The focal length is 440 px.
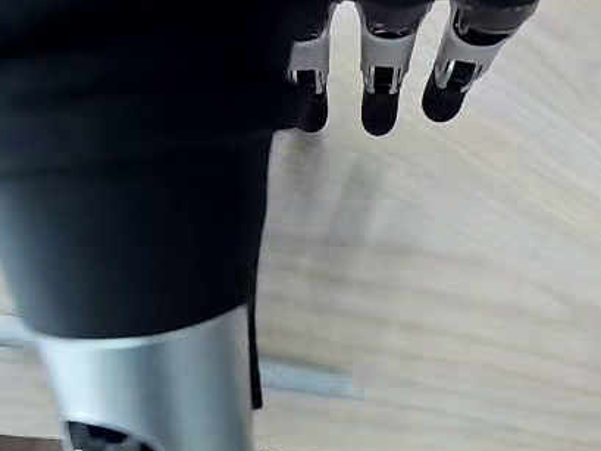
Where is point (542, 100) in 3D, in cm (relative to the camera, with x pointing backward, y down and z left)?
(-26.6, -7.6, -14.8)

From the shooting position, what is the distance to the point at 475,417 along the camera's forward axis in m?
0.235

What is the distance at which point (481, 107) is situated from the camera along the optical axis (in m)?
0.247

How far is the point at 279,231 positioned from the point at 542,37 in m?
0.204

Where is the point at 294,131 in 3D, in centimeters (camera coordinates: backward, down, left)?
(-19.9, -4.2, 0.2)

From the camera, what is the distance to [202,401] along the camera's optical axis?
0.062 metres

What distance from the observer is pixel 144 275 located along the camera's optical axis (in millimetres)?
55

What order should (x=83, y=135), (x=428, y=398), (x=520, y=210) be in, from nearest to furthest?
(x=83, y=135)
(x=428, y=398)
(x=520, y=210)

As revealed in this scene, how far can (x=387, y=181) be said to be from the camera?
0.739ft

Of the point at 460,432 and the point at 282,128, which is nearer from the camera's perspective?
the point at 282,128

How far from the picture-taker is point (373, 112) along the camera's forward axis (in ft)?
0.554

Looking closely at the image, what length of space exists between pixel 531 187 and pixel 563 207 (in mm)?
32

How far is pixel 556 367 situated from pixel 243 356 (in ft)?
0.836

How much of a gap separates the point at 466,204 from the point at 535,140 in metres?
0.066

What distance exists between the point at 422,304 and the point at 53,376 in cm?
18.0

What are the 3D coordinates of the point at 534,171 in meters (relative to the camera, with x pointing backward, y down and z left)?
(-0.266, -0.033, -0.143)

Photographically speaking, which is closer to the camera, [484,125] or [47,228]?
[47,228]

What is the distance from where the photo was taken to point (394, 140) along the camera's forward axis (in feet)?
0.739

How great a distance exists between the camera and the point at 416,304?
213 mm

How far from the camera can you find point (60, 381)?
63 mm

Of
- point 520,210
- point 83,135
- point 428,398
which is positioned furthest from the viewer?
point 520,210

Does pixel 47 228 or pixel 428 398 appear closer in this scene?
pixel 47 228

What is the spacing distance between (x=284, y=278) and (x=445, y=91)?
99mm
